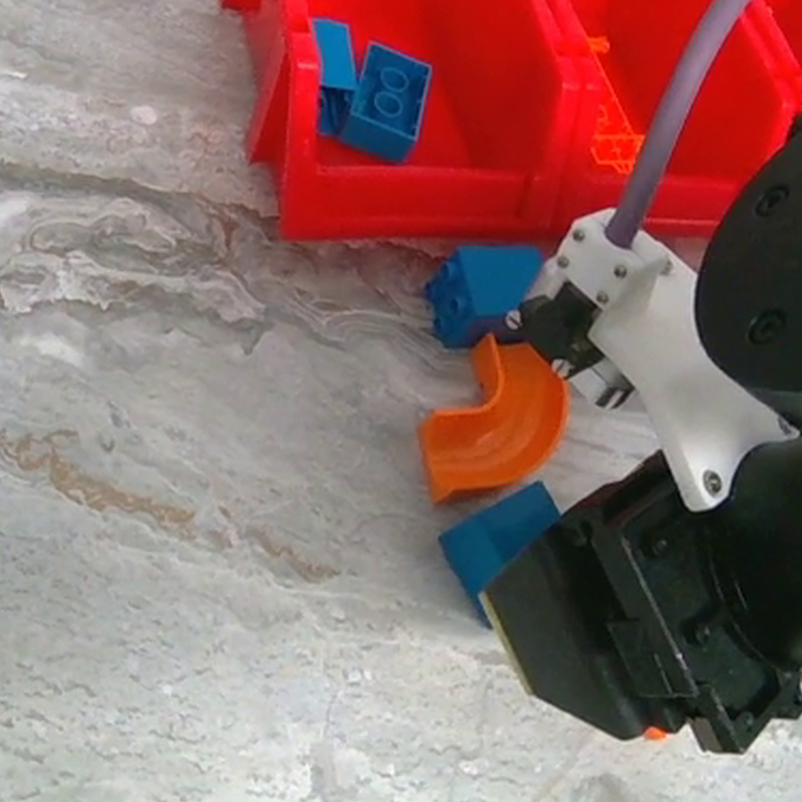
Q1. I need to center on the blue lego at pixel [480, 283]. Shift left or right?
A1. right

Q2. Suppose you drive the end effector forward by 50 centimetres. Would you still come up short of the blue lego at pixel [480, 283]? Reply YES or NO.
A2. NO

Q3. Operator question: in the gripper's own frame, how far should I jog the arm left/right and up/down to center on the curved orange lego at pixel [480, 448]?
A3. 0.037 metres right and 0.107 metres down

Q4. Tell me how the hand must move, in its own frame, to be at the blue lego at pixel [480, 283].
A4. 0.038 metres right, 0.054 metres down and 0.244 metres forward

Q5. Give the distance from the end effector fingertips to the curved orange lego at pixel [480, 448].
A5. 0.235 metres

